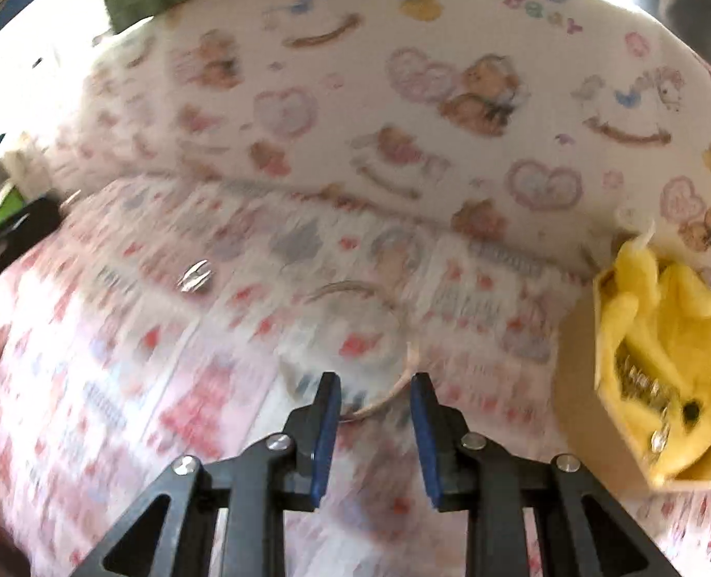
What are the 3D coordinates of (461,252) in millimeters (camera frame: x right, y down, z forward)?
(56, -19, 161)

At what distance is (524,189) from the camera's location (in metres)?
0.126

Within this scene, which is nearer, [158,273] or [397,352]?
[397,352]

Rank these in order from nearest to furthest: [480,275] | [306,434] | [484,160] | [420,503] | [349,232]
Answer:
[306,434], [420,503], [484,160], [480,275], [349,232]

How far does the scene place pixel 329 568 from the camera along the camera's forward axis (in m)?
0.087

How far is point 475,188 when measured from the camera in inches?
5.50

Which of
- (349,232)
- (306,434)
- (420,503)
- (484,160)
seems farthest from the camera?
(349,232)

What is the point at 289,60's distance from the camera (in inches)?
4.52

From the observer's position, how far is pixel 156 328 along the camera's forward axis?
150 millimetres

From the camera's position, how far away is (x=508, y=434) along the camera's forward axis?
11.2cm

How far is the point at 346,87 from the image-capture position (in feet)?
0.395

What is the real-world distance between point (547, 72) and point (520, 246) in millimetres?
98

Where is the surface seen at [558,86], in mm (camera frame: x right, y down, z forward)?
(72, -75, 80)

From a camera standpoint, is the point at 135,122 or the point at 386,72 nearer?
the point at 386,72

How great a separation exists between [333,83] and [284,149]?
0.183 feet

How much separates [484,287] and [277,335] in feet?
0.341

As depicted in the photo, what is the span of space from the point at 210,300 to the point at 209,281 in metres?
0.013

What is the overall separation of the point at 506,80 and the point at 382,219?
10.4 cm

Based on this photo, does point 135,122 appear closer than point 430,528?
No

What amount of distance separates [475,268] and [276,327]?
0.342ft

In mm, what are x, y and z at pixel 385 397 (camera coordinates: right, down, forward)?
(12, 45, 126)

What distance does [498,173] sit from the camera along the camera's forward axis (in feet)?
0.415

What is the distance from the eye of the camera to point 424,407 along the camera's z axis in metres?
0.091
